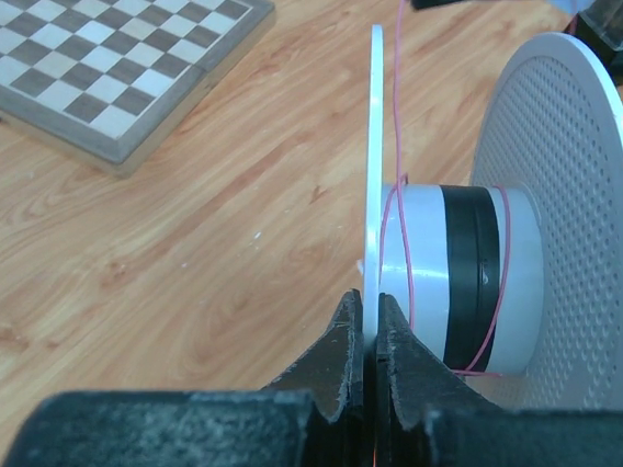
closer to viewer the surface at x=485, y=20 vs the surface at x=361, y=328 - the surface at x=361, y=328
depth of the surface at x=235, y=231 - 18.0 inches
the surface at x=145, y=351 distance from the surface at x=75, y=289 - 3.3 inches
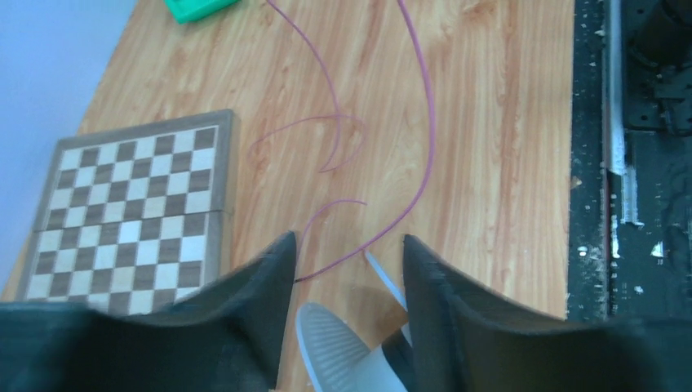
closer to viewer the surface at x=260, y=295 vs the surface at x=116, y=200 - the surface at x=260, y=295
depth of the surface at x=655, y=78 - 14.8 inches
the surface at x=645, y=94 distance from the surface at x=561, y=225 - 6.8 inches
